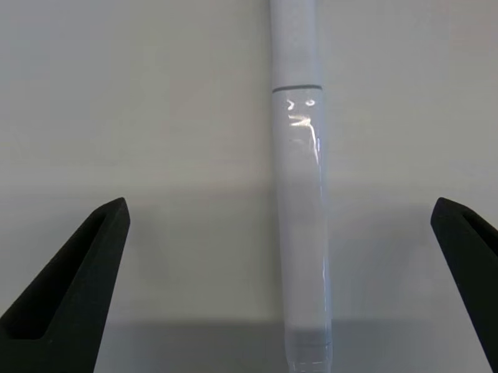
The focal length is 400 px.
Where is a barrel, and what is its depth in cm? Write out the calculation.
Pixel: (305, 236)
Edges: (278, 218), (326, 217)
Span in pixels = √((326 − 278)² + (218 − 217)²) = 48 px
True span ≈ 1.6 cm
Depth = focal length × true span / span in pixels = 400 × 1.6 / 48 = 13.3 cm
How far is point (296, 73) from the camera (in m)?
0.129
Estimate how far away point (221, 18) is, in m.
0.136
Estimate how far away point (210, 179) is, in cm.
14.1
